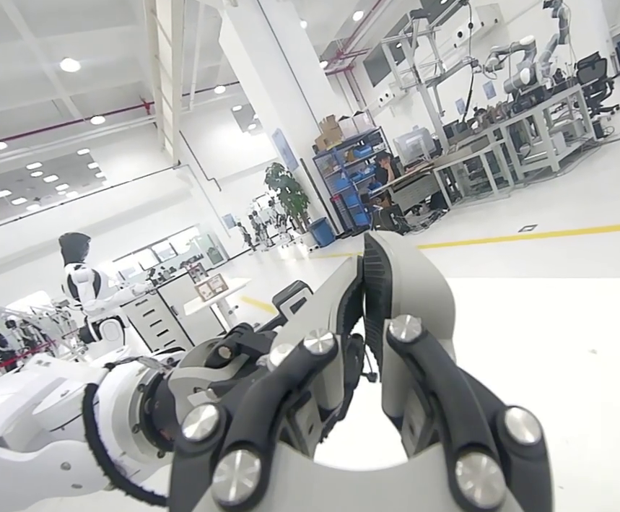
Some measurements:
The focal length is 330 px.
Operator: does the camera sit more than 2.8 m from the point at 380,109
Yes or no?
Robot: Yes
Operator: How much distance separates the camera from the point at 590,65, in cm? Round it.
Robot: 357 cm
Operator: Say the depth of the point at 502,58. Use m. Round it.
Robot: 3.18 m
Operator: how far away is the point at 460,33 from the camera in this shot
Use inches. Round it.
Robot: 191 in
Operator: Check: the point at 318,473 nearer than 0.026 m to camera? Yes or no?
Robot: No
